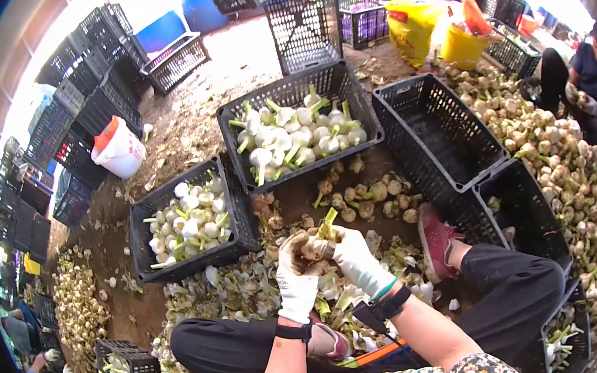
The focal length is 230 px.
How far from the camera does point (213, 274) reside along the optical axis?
2.314 feet

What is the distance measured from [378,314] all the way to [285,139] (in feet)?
1.749

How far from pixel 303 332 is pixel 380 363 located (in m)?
0.254

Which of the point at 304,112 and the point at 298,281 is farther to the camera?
the point at 304,112

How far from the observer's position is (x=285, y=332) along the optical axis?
1.043 feet

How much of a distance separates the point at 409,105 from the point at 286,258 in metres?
0.806

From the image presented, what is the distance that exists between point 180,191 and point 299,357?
62.7 centimetres

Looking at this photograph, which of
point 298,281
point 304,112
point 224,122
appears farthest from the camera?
point 304,112

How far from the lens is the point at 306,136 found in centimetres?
71.4

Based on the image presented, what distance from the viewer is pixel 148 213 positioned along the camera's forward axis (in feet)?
2.459

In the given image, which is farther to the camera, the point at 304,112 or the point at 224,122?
the point at 304,112

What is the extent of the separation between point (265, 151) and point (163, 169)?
24.18 inches

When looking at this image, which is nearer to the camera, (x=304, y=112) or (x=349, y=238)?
(x=349, y=238)

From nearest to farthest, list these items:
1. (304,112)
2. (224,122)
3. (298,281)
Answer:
(298,281)
(224,122)
(304,112)

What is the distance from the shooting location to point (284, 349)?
0.299 m

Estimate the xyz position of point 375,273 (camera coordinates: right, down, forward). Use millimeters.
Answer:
(119, 135, 321)

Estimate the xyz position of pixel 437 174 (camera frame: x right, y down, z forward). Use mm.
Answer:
(391, -43, 559)

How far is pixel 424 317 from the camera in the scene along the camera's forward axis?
267 millimetres

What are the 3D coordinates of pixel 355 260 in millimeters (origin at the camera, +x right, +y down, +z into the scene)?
(88, 114, 333)

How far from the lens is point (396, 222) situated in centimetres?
71.9

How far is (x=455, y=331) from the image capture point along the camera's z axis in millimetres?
229

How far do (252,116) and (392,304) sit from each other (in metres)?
0.635

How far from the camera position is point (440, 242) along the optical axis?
1.846 ft
